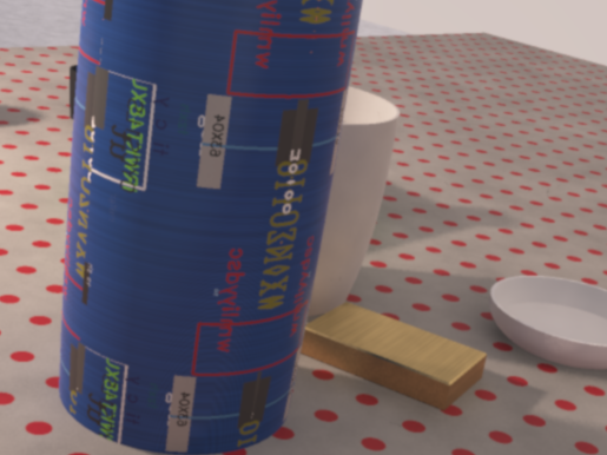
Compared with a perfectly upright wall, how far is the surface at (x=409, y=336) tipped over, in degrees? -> 90
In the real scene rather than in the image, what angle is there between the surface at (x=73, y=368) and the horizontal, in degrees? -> 88
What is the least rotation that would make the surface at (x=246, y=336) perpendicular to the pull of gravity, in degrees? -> 88
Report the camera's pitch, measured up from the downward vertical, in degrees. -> 71
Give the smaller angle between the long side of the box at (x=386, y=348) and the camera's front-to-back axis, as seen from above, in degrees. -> 62
